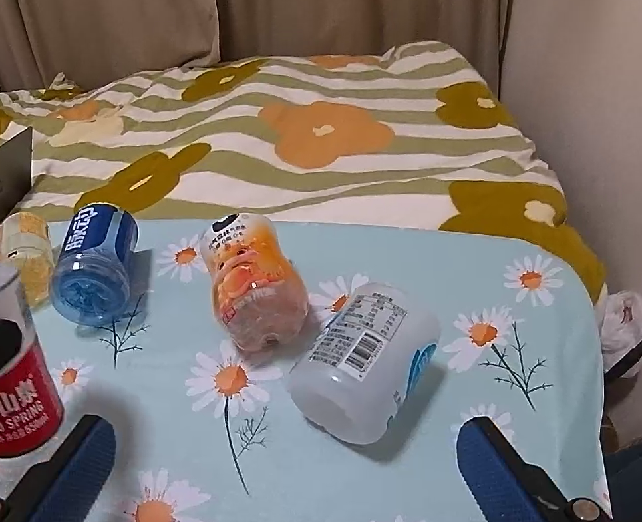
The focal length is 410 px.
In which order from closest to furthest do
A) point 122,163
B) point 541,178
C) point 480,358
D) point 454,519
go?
point 454,519, point 480,358, point 541,178, point 122,163

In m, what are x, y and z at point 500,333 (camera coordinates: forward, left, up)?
(0.270, -0.130, -0.048)

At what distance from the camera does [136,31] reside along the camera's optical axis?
1236mm

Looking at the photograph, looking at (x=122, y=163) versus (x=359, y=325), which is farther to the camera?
(x=122, y=163)

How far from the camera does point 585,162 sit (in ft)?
2.53

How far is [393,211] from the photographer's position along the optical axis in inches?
20.21

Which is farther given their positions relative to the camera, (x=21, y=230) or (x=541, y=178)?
(x=541, y=178)

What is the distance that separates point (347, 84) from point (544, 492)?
1.11 m

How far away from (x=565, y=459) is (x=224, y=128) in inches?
32.44

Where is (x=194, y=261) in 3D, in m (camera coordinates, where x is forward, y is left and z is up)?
(0.334, 0.106, 0.001)

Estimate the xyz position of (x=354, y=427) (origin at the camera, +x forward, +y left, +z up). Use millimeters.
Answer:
(194, -18, -83)

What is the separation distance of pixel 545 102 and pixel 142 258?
1074mm

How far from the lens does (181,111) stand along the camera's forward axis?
1029mm

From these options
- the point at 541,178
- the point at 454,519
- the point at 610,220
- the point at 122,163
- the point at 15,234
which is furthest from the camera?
the point at 122,163

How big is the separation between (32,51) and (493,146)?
1.78 meters

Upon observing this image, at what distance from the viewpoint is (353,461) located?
0.21 m

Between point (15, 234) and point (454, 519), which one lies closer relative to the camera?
point (454, 519)

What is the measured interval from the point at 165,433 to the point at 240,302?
9.7cm

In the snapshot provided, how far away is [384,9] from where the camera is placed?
1.27 metres

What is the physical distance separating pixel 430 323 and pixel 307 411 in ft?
0.28

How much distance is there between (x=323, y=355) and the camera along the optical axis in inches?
7.84

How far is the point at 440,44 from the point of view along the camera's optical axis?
115.4cm

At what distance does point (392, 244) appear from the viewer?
33.9cm
